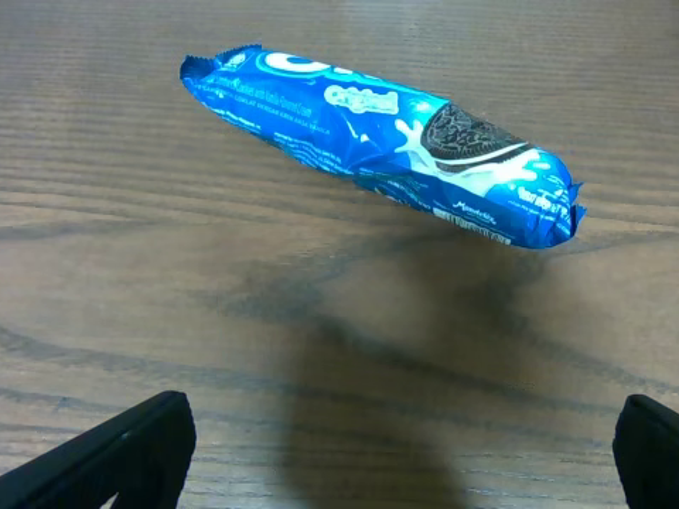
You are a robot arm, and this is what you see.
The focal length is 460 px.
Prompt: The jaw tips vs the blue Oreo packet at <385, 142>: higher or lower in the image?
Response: Lower.

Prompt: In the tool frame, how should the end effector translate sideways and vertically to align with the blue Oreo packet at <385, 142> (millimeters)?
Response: Left 6 mm / up 30 mm.

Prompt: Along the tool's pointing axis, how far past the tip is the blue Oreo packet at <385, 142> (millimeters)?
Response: 123 mm.

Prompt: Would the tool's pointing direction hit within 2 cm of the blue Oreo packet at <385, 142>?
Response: No.

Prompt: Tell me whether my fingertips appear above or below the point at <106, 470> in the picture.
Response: Above.

